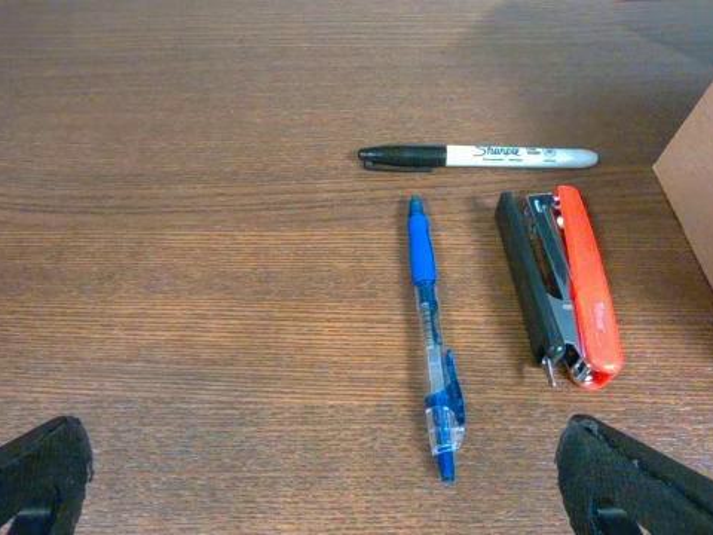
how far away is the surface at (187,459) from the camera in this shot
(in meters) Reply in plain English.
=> From the viewpoint of this photo, the surface at (187,459) is 0.195 m away.
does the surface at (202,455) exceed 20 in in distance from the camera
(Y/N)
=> N
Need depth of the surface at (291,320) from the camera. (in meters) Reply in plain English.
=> The distance between the lens and the surface at (291,320) is 0.232 m.
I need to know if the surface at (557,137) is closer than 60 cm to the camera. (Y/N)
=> Y
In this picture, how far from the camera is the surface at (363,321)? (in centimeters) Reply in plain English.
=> The distance between the lens and the surface at (363,321) is 23.2 cm.
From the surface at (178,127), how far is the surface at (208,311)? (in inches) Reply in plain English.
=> distance from the surface at (178,127) to the surface at (208,311) is roughly 5.7 in
